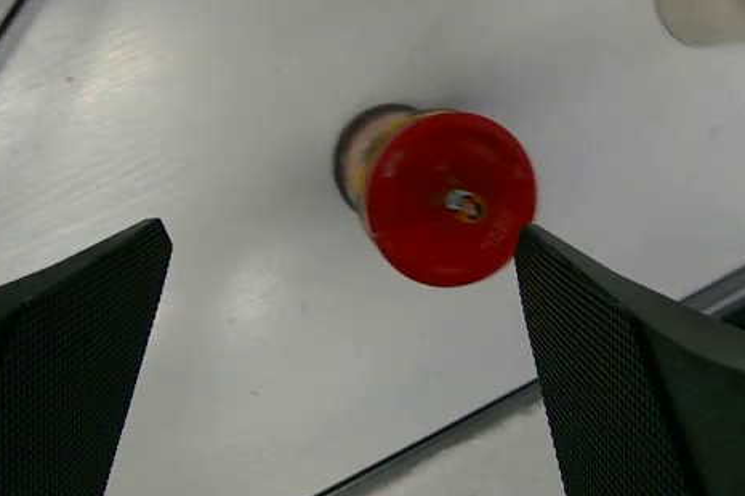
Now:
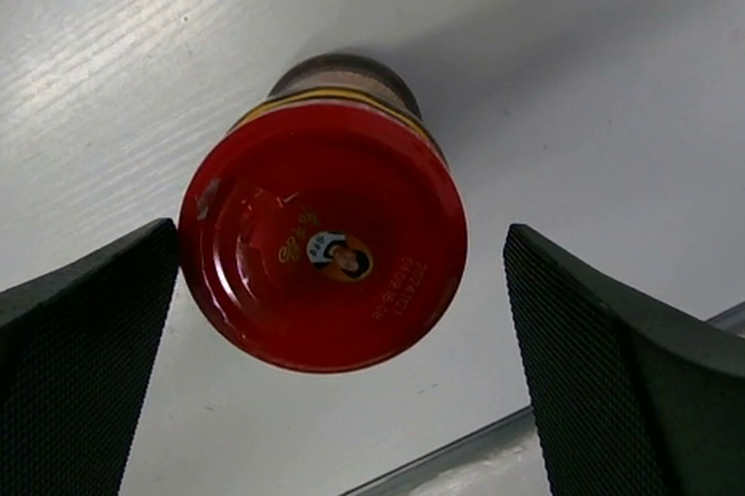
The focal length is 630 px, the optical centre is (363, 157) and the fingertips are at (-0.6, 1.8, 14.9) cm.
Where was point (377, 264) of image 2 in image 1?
[487, 211]
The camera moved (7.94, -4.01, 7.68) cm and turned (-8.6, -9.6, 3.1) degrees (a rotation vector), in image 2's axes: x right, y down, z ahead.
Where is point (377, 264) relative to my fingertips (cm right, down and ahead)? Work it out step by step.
Same point in image 1: (487, 211)
Lens distortion: small
Corrected for the turn = (487, 211) rotated by (8.6, 9.6, -3.1) degrees = (602, 106)
Parallax in x = 602 − 377 = 225 px
Pixels from centre = 602 − 363 = 239 px
Depth = (focal length × move right − pixels from centre × move ahead) / parallax = (630 × 7.94 − 239 × 7.68) / 225 = (5002.2 − 1835.52) / 225 = 3166.68 / 225 = 14.1 cm
Right of the camera = (x − centre x) × depth / focal length = (377 − 363) × 14.1 / 630 = 0.3 cm
Down from the camera = (y − centre y) × depth / focal length = (264 − 157) × 14.1 / 630 = 2.4 cm
Offset = (right, down, depth) − fingertips = (0.3, 2.4, 14.1) − (-0.6, 1.8, 14.9) = (0.9, 0.6, -0.8) cm
Between the fingers? yes
